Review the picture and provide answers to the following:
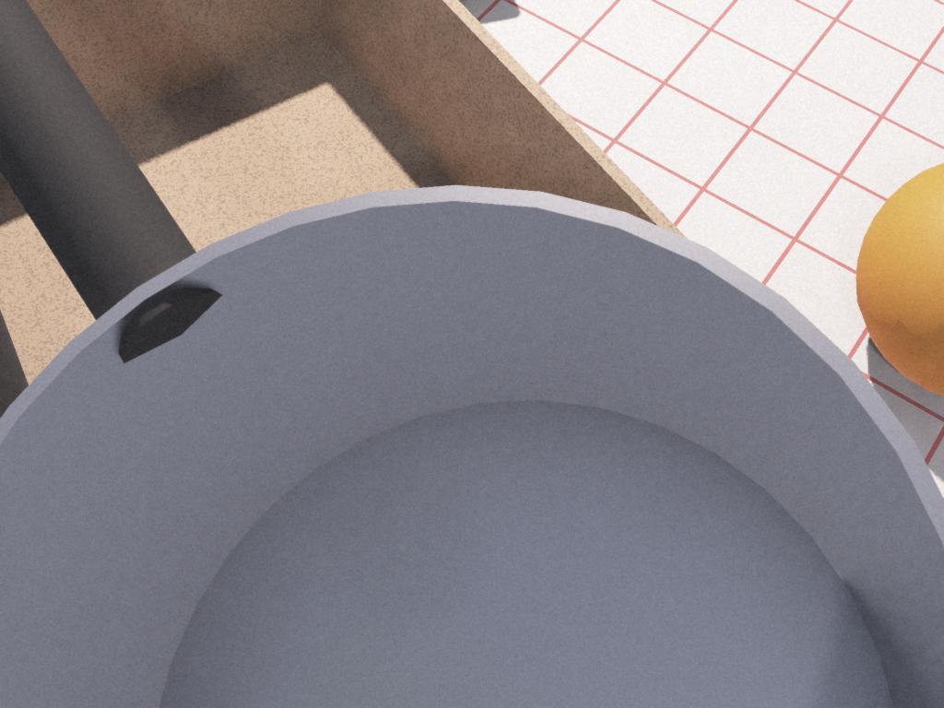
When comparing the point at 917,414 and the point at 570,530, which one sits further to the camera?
the point at 917,414

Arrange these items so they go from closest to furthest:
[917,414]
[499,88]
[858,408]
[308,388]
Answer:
[858,408]
[308,388]
[499,88]
[917,414]

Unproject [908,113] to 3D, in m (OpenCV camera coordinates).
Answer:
(0.167, -0.092, 0.510)

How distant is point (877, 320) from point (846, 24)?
173 mm

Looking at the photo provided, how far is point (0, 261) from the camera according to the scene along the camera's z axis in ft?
1.422

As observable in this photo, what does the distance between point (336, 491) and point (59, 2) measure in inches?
8.07

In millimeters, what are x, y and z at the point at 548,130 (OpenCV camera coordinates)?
(23, -66, 396)

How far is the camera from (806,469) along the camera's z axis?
250mm

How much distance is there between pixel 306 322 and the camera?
0.847 ft

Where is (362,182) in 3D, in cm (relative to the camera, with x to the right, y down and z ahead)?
(-3.8, -5.9, 46.4)

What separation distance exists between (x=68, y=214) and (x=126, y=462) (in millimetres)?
50

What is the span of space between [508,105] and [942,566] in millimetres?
249

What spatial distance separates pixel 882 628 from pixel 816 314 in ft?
0.699

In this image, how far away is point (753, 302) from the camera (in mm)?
208

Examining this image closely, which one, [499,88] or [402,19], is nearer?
[499,88]

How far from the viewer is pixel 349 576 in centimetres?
30.0

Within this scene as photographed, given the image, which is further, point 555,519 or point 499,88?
point 499,88

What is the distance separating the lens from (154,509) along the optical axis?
0.897 ft

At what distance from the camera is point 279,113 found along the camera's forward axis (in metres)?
0.478

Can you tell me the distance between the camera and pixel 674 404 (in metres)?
0.279

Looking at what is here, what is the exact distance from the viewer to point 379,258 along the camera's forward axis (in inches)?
9.57

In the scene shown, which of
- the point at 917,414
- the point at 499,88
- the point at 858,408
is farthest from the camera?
the point at 917,414

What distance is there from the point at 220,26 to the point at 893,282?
0.800ft
